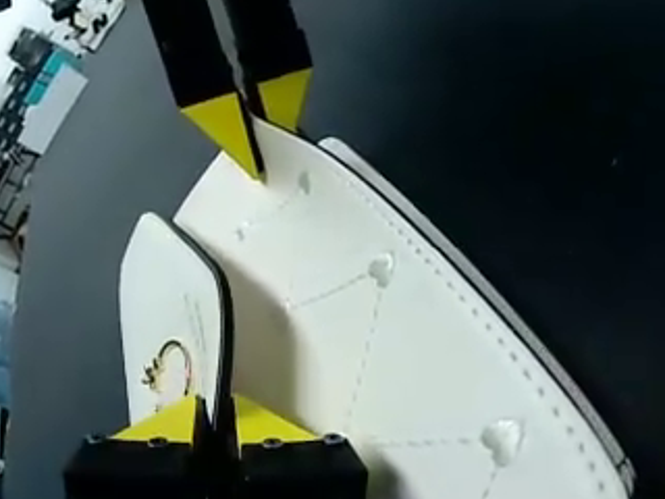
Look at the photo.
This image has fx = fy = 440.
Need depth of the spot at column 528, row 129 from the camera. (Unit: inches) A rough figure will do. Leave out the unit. 6
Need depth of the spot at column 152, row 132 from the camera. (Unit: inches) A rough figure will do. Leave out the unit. 17
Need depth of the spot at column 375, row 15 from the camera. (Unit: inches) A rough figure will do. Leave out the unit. 10
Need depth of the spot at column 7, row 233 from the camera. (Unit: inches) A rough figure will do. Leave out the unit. 168
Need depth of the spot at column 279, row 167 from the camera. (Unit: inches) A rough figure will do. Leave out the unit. 6
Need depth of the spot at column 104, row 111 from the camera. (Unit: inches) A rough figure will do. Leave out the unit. 28
